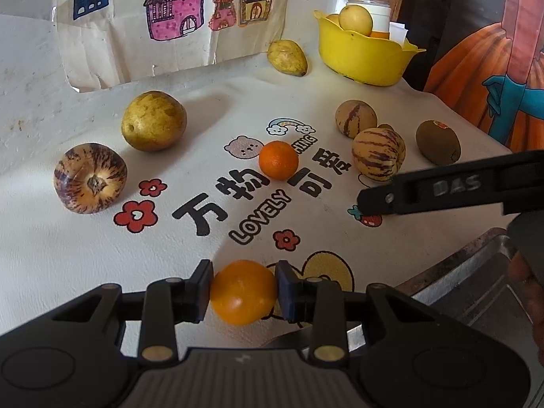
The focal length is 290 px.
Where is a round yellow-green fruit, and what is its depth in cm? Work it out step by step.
Location: (154, 121)
Edge pixels: (135, 149), (172, 96)
Size in the image = sqrt((172 - 135)**2 + (149 - 96)**2) = 65 px
True size ~ 5.4 cm
Depth = focal length * true size / size in the image = 290 * 5.4 / 65 = 24.1 cm
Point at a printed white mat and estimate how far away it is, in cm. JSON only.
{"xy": [43, 248], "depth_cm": 16.5}
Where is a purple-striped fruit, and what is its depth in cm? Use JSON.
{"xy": [91, 179], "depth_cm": 17.3}
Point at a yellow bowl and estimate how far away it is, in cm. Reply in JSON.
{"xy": [363, 58], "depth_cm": 42.4}
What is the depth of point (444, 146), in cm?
28.8
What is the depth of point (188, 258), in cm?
18.1
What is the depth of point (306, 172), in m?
0.263
